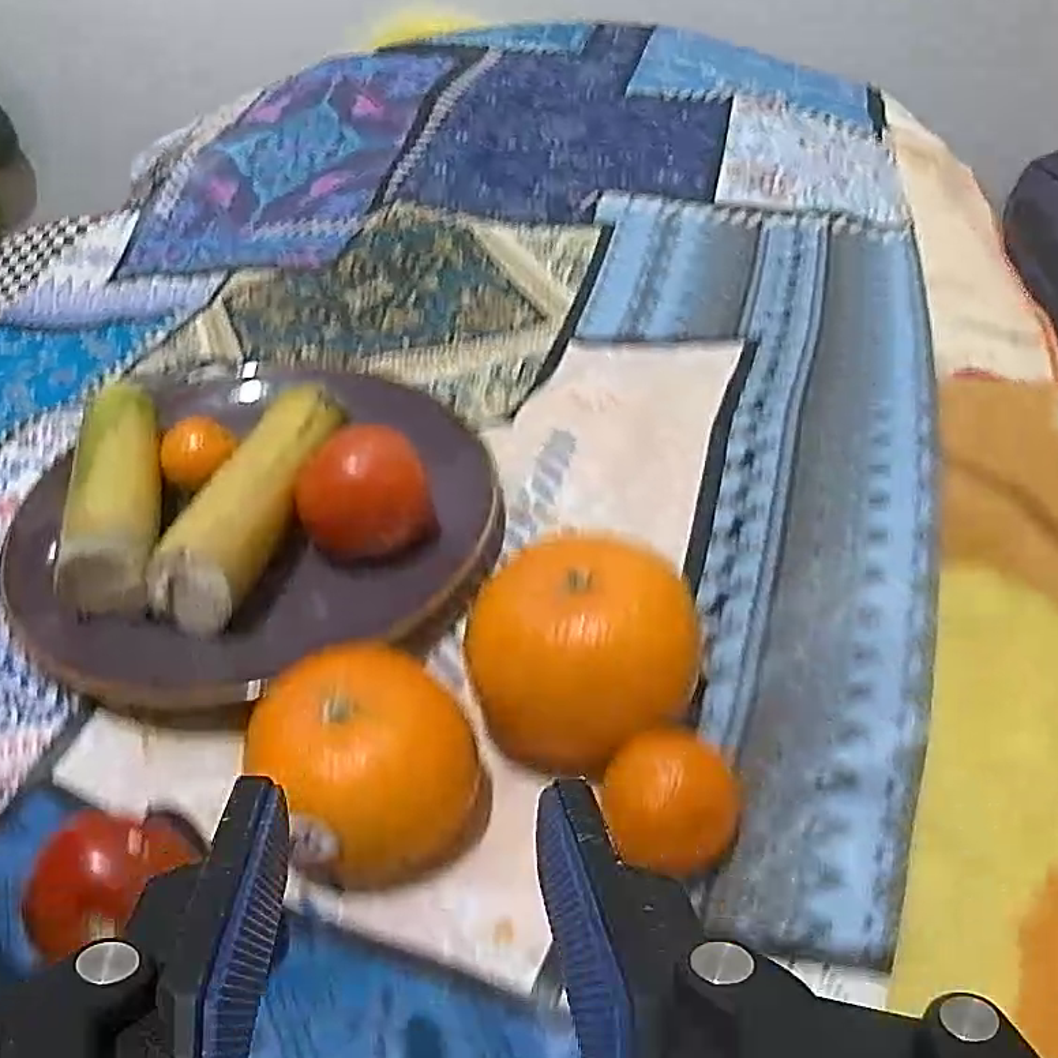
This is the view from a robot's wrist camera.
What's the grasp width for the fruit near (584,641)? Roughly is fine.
6 centimetres

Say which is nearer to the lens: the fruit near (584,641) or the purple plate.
the fruit

